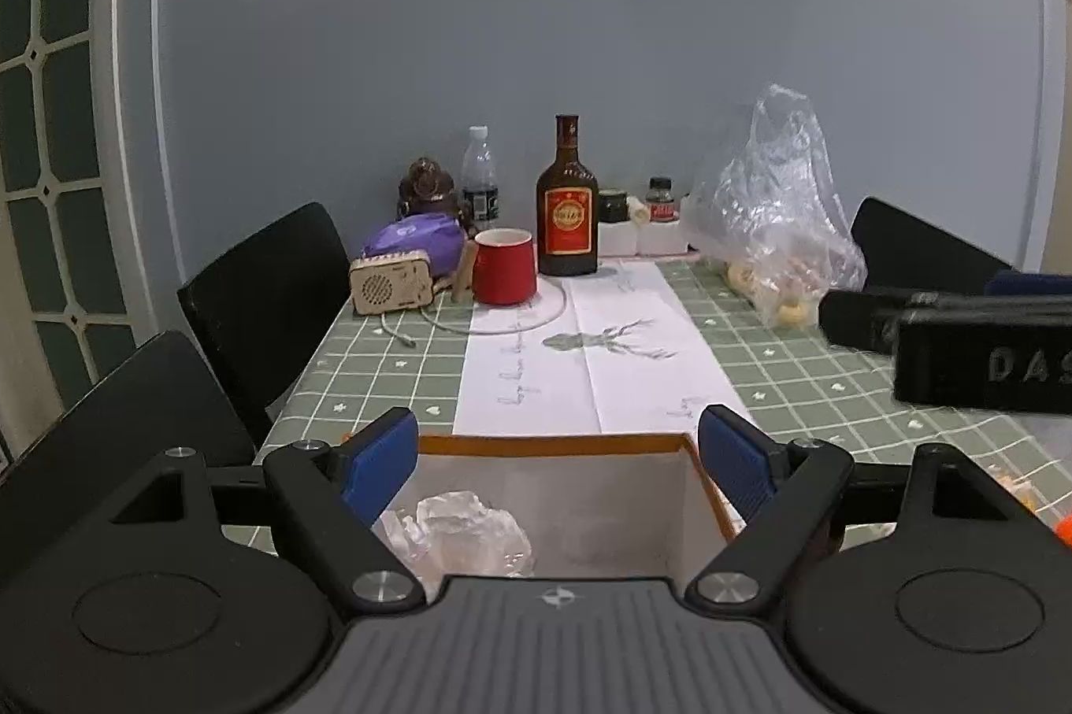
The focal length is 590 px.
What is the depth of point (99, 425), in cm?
34.1
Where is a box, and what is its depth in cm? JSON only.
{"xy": [626, 505], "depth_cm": 35.9}
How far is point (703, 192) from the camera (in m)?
0.861
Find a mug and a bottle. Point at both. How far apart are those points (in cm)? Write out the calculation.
Mug: pixel (504, 278), depth ≈ 80.5 cm
Bottle: pixel (565, 189), depth ≈ 89.0 cm
Offset in the image plane ≈ 15.9 cm
Depth offset = 89.0 - 80.5 = 8.5 cm
Distance = sqrt(offset in the image plane^2 + depth offset^2) = sqrt(15.9^2 + 8.5^2) = 18.0 cm
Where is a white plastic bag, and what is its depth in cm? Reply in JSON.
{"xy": [762, 210], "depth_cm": 77.3}
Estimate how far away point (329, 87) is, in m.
0.967
